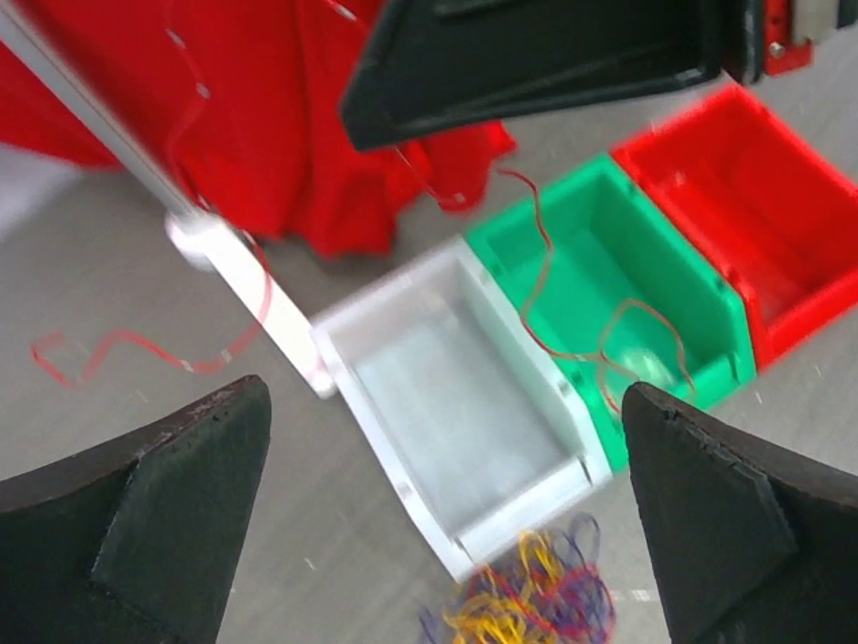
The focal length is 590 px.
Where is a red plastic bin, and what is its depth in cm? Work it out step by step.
Pixel: (780, 221)
Edges: (696, 107), (838, 315)
Span in the image = √((838 − 696)² + (315 − 107)²) = 252 px
True span ≈ 17.9 cm
Distance from the camera = focal length × true span / span in the image = 590 × 17.9 / 252 = 41.9 cm
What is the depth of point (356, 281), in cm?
47.9
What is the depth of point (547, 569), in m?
0.36
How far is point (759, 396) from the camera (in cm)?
42.2
